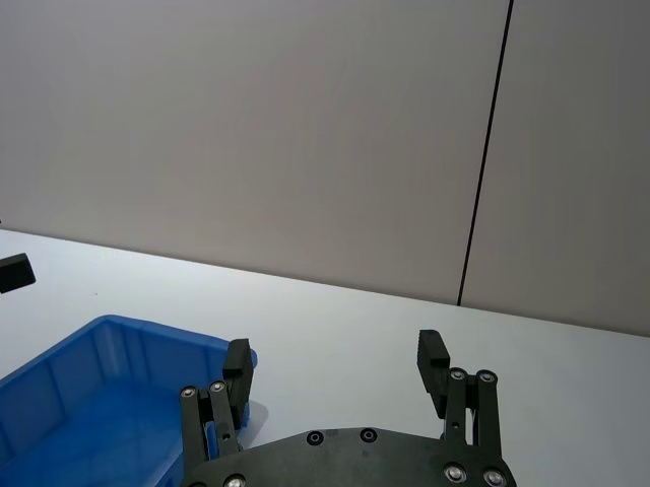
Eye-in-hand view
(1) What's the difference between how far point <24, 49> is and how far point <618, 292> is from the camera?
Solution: 4.1 inches
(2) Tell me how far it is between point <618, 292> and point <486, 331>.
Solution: 6.9 inches
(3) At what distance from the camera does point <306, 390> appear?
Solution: 16.5 inches
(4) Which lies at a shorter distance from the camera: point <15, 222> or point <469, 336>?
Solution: point <469, 336>
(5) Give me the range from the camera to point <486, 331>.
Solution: 20.6 inches
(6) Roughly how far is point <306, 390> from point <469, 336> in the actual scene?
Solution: 9.0 inches
